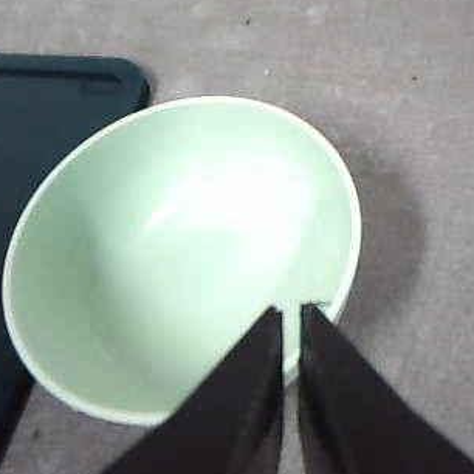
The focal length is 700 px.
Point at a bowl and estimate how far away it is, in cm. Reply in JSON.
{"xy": [202, 212], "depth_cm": 33.9}
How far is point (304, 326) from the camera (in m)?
0.12
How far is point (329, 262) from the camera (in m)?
0.28
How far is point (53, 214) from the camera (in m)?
0.30
